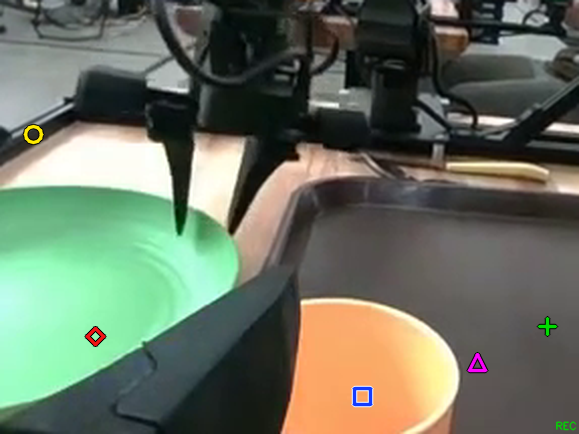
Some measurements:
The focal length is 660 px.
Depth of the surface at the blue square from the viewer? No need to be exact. ~277 millimetres
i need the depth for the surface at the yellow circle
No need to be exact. ~719 millimetres
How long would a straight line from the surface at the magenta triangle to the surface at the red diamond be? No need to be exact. ~232 millimetres
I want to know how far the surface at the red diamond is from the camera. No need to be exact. ~422 millimetres
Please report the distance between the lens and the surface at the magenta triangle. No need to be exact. ~392 millimetres
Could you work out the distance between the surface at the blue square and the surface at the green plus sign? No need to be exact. ~209 millimetres
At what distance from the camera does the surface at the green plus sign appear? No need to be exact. ~428 millimetres
